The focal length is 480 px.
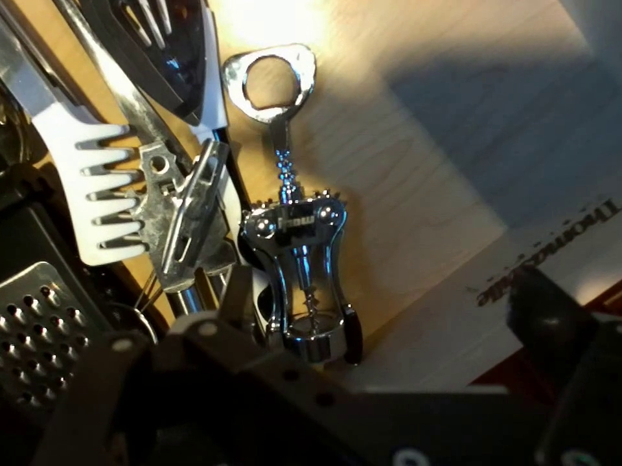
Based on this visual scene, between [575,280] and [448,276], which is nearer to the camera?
[575,280]

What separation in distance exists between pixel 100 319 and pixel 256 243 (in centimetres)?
9.3

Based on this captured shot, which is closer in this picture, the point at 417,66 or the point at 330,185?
the point at 417,66

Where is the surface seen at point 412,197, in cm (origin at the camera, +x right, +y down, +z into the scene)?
(5.8, -2.1, 27.6)

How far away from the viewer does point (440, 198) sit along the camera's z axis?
0.276 m

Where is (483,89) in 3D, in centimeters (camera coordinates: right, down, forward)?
(9.1, -7.6, 25.7)

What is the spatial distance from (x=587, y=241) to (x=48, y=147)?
26.0 cm

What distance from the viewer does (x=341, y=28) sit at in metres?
0.246

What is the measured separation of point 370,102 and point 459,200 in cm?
7.6

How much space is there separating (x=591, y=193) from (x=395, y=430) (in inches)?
8.96

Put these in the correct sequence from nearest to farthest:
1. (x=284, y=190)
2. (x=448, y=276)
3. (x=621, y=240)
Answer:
(x=621, y=240)
(x=284, y=190)
(x=448, y=276)

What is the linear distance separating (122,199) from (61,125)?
0.045 meters

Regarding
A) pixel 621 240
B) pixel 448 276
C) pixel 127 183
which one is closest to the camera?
pixel 621 240

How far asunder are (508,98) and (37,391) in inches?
11.93

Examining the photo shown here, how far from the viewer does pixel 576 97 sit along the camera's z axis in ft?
0.843

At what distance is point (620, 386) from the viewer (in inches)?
3.60

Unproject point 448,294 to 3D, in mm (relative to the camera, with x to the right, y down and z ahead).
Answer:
(79, 35, 277)

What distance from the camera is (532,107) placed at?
0.851 feet

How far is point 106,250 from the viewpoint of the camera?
0.240 metres

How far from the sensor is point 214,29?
9.47 inches

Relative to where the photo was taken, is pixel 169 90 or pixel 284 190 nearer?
pixel 169 90

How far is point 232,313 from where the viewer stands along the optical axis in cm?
12.6

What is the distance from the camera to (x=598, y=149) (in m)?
0.265
